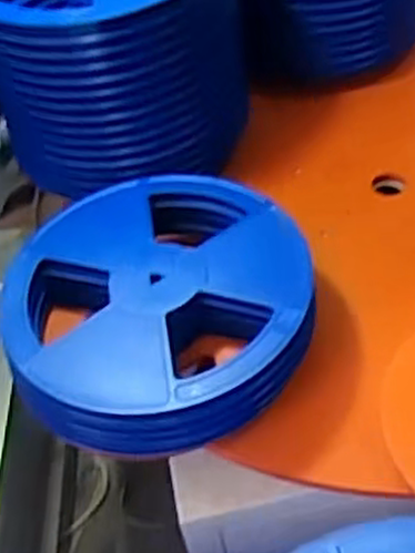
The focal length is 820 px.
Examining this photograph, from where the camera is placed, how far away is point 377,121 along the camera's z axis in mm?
1219

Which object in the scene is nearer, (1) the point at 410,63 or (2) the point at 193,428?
(2) the point at 193,428

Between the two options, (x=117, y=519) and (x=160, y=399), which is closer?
(x=160, y=399)

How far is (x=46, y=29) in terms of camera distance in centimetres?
90.8

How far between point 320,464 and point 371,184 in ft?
1.388

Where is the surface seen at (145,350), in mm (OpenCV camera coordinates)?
(-60, 72, 806)

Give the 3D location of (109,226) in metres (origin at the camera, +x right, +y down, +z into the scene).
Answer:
(-0.115, -0.059, 0.973)

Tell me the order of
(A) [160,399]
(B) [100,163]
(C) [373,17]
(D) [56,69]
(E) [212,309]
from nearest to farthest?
(A) [160,399], (E) [212,309], (D) [56,69], (B) [100,163], (C) [373,17]

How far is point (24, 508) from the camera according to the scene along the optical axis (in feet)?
4.385

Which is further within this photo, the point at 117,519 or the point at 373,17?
the point at 117,519

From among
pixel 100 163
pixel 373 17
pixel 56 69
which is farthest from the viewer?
pixel 373 17

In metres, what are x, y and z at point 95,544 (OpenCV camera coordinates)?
(-0.174, 0.421, 1.310)

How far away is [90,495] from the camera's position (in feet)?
4.370

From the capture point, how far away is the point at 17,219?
1.784 meters

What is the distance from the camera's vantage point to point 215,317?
0.859m

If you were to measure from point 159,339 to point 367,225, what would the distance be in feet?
1.184

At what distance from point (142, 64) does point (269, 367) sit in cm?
38.1

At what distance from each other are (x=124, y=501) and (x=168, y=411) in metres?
0.645

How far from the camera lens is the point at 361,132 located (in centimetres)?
122.3

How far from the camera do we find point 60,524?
4.313 feet

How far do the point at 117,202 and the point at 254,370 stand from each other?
12.24 inches

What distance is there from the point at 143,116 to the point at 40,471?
640mm

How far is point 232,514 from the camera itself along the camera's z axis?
891 millimetres
